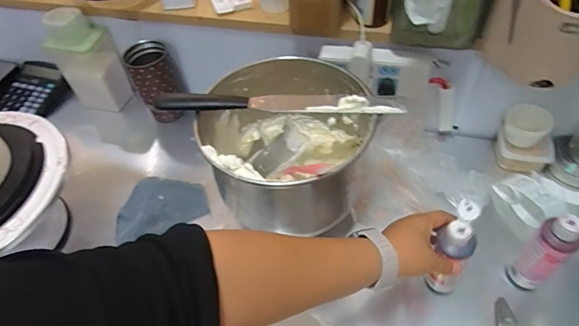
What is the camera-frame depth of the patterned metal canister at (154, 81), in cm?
76.7
